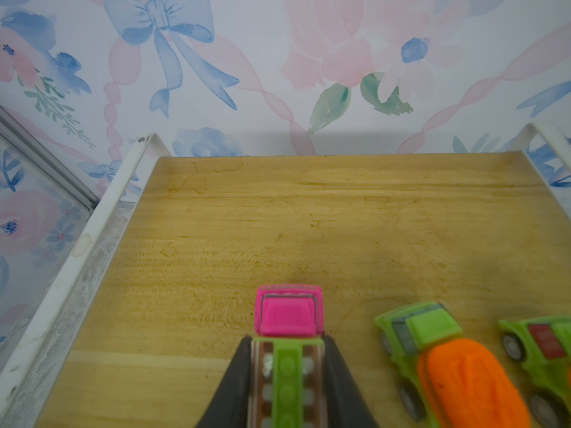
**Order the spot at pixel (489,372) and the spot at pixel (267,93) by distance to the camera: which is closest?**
The spot at pixel (489,372).

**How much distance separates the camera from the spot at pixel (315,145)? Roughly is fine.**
43 centimetres.

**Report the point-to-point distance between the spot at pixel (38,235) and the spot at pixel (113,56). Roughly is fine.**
47 centimetres.

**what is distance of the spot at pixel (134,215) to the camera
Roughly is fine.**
17 centimetres.

